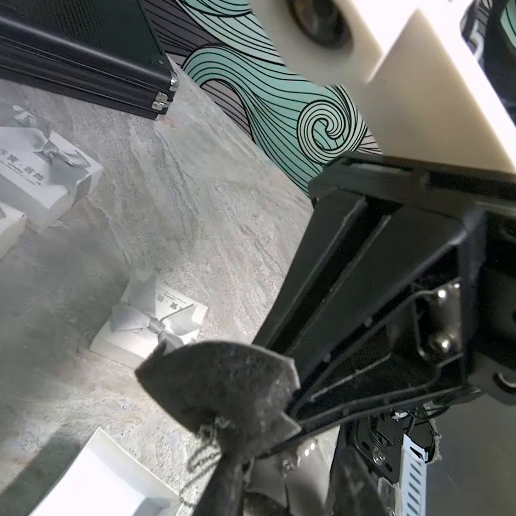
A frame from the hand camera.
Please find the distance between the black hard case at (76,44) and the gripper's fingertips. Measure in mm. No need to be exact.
429 mm
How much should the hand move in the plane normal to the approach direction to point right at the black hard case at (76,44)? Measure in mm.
218 mm left, 115 mm up
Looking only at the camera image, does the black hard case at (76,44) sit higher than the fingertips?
yes
